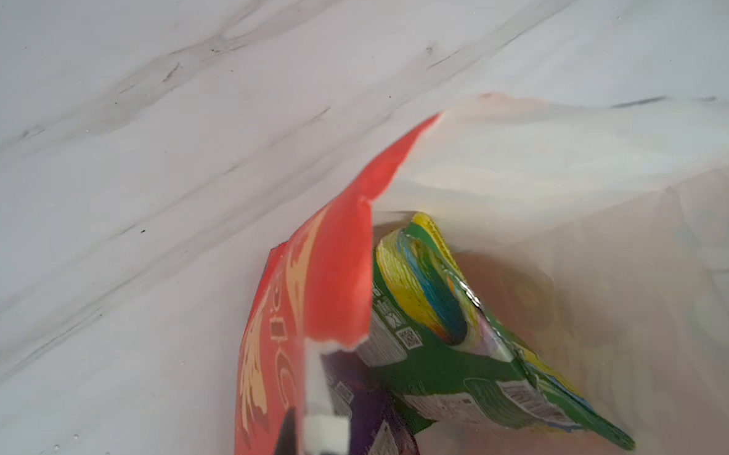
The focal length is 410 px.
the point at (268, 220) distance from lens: 32 centimetres
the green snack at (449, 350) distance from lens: 19 centimetres
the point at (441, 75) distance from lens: 39 centimetres
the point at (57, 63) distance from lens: 29 centimetres
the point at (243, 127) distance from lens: 33 centimetres
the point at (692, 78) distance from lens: 47 centimetres
